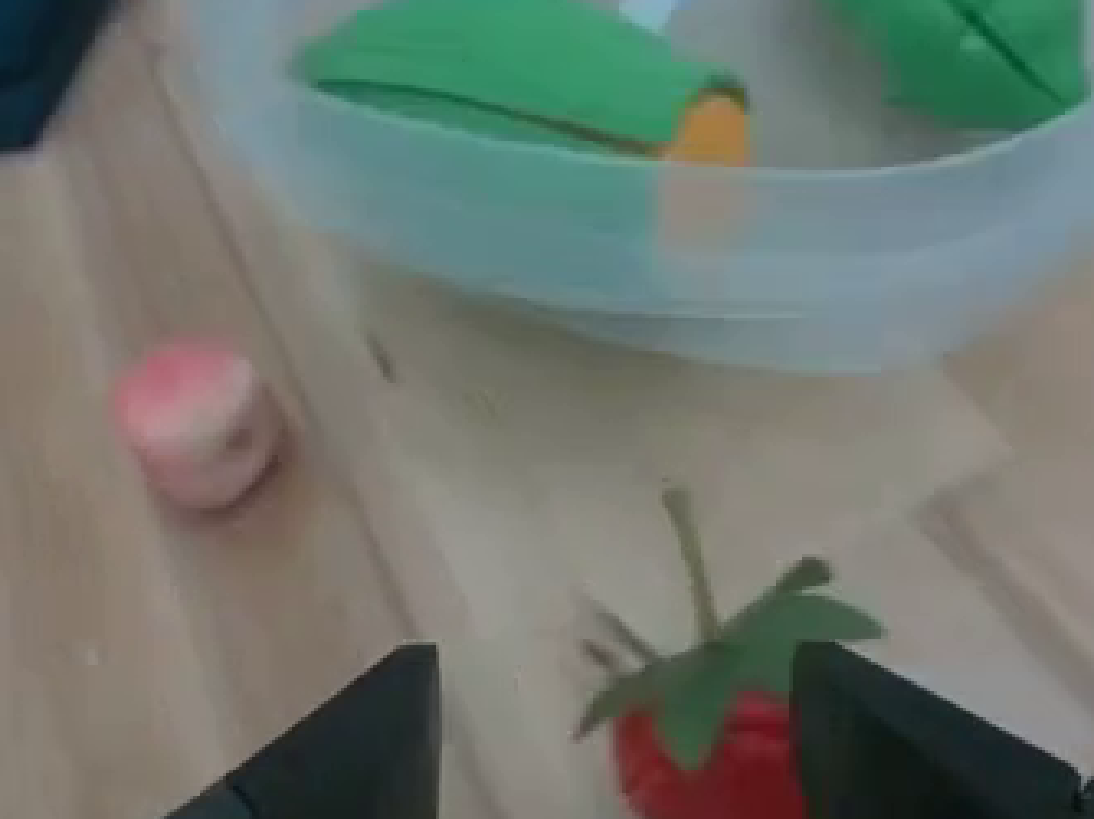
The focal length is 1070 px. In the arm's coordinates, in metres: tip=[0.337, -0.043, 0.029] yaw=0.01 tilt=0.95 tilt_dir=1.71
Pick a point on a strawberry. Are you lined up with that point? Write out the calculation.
Strawberry: pixel (728, 764)
Going straight down, the gripper lands at: (639, 754)
Offset right in the image ≈ 0.010 m
Offset up in the image ≈ -0.003 m
Image right, in the arm's axes = (cos(yaw), sin(yaw)) = (cos(0.01), sin(0.01)) = (1.000, 0.010)
Image up, in the arm's axes = (-sin(yaw), cos(yaw)) = (-0.010, 1.000)
Move = offset right × image right + offset up × image up = 0.010 × (1.000, 0.010) + (-0.003) × (-0.010, 1.000) = (0.010, -0.003) m
New position = tip + move = (0.337, -0.043) + (0.010, -0.003) = (0.347, -0.046) m
Distance to move = √(0.010² + (-0.003)²) = 0.010 m
Lined up (within 0.02 m)? 0.010 < 0.02, so yes
